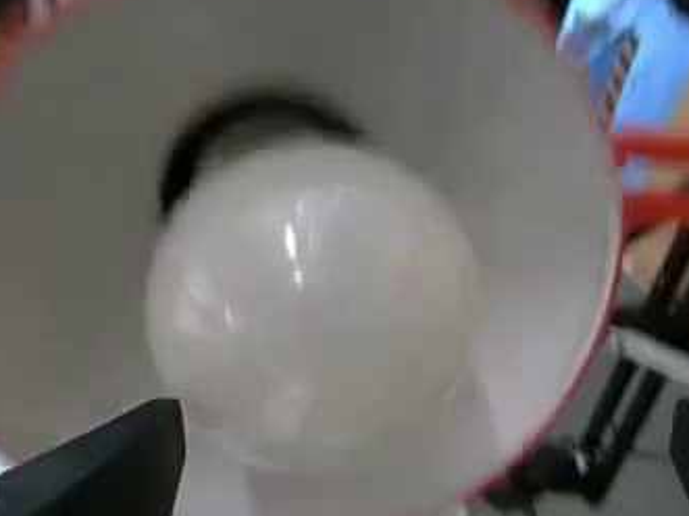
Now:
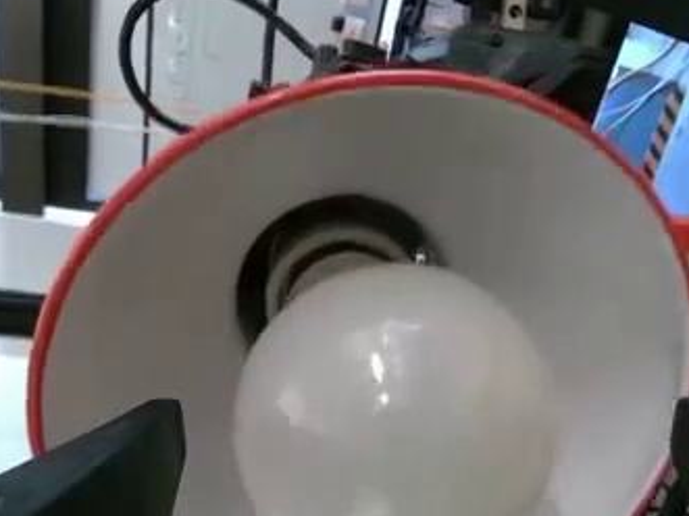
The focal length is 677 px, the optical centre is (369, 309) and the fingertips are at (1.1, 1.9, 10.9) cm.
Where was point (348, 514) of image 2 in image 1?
[268, 399]
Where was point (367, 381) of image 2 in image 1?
[281, 259]
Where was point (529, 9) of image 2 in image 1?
out of view
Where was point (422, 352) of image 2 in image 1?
[338, 227]
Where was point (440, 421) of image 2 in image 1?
[357, 299]
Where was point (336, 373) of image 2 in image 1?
[248, 252]
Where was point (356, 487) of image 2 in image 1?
[274, 370]
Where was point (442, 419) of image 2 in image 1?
[360, 296]
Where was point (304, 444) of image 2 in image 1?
[219, 329]
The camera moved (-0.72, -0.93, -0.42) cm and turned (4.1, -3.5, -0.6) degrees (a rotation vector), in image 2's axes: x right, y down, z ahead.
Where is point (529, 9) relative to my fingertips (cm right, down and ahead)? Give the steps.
Same point in image 1: out of view, so can't triangulate
Depth: about 28.3 cm
Right of the camera: about 6.7 cm
Down from the camera: about -12.7 cm
From the fingertips = (right, down, depth) - fingertips = (6.7, -12.7, 28.3) - (1.1, 1.9, 10.9) = (5.6, -14.6, 17.4) cm
Between the fingers? no
